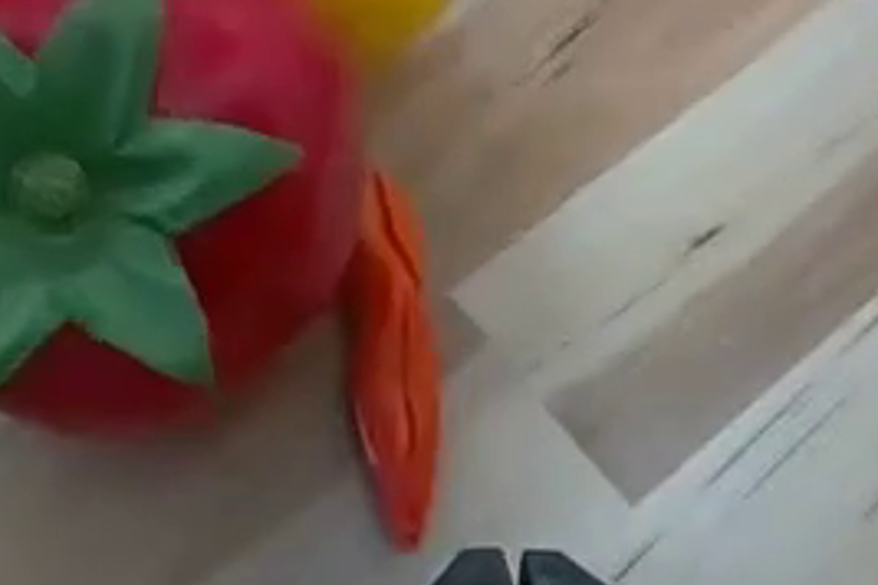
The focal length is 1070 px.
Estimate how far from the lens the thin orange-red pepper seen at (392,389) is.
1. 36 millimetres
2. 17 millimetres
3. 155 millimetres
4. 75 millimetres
3.
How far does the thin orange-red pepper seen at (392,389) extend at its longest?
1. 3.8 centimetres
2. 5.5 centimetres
2.
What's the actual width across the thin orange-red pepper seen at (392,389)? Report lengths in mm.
13 millimetres
